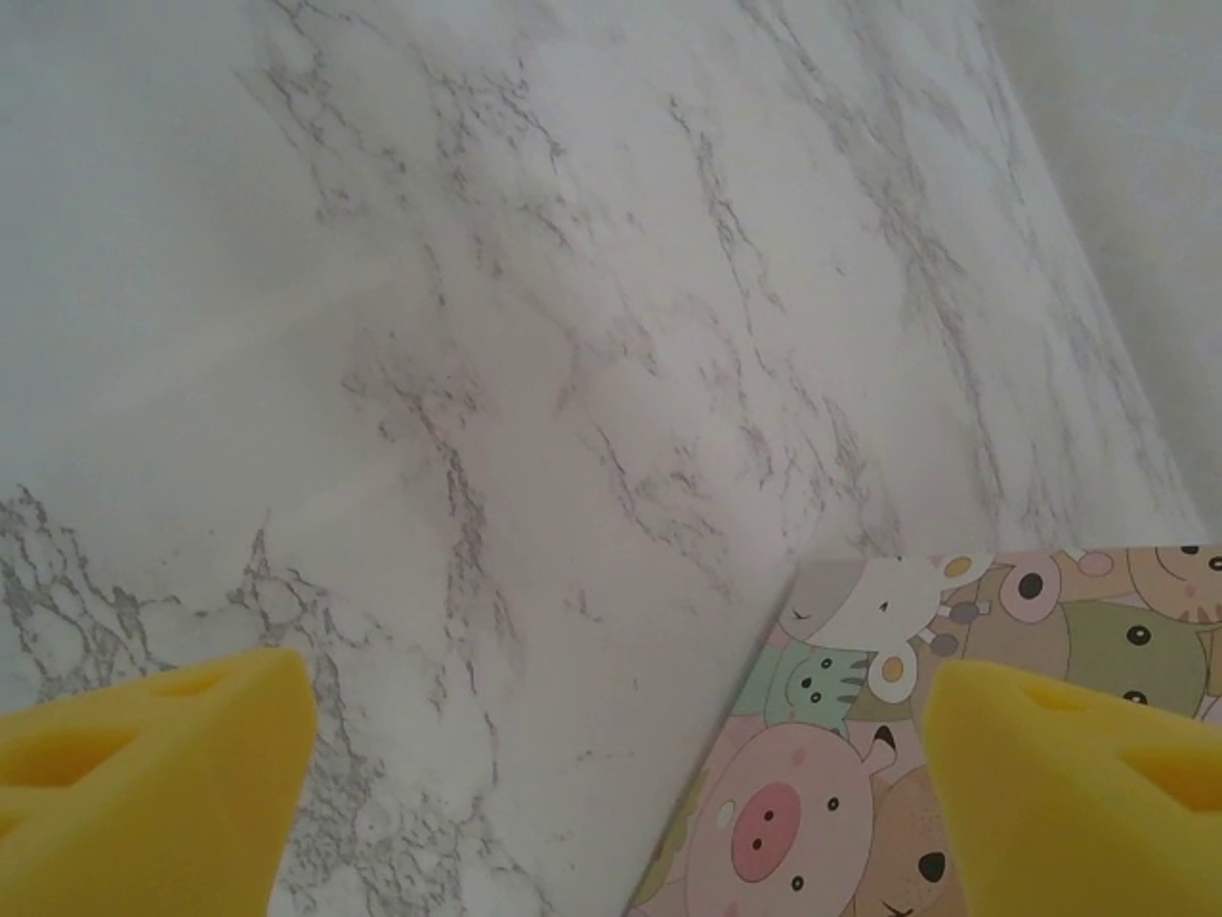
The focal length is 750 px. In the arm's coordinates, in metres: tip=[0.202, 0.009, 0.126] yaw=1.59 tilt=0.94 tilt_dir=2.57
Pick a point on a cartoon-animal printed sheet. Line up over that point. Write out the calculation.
Cartoon-animal printed sheet: at (808, 816)
Spot straight below the gripper: (332, 653)
Offset right in the picture ≈ 0.122 m
Offset up in the picture ≈ -0.044 m
Picture right, in the arm's axes = (cos(yaw), sin(yaw)) = (cos(1.59), sin(1.59)) = (-0.019, 1.000)
Picture up, in the arm's axes = (-sin(yaw), cos(yaw)) = (-1.000, -0.019)
Move = offset right × picture right + offset up × picture up = 0.122 × (-0.019, 1.000) + (-0.044) × (-1.000, -0.019) = (0.042, 0.123) m
Goal = tip + move = (0.202, 0.009) + (0.042, 0.123) = (0.244, 0.132) m
Length of the move = √(0.042² + 0.123²) = 0.130 m
Lined up before moving (within 0.02 m)? 0.130 ≥ 0.02, so no
